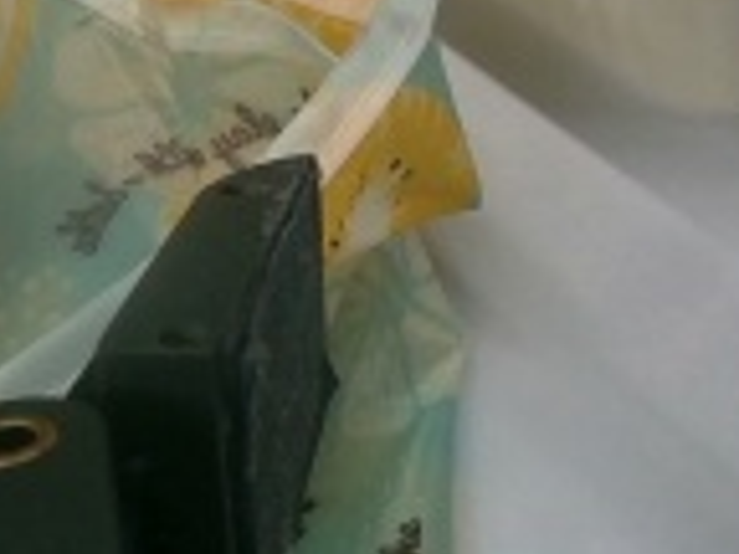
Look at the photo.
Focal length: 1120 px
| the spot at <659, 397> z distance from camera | 15.6 centimeters. |
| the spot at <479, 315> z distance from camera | 17.3 centimeters. |
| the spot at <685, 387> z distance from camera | 15.6 centimeters. |
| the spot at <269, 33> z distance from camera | 15.0 centimeters. |
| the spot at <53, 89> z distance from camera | 15.3 centimeters. |
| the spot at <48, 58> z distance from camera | 15.5 centimeters. |
